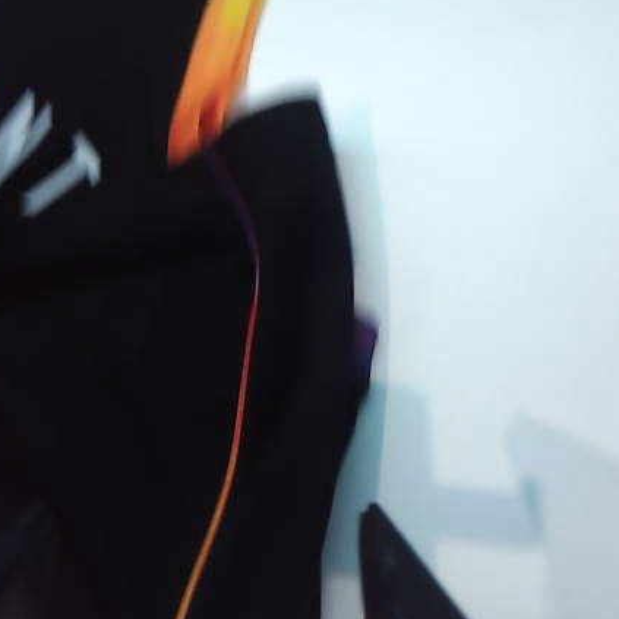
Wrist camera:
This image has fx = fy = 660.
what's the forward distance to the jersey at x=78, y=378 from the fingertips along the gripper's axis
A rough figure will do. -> roughly 5 inches
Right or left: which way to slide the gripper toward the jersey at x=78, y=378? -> left
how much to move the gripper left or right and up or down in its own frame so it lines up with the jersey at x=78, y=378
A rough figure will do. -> 3 inches to the left, 3 inches down
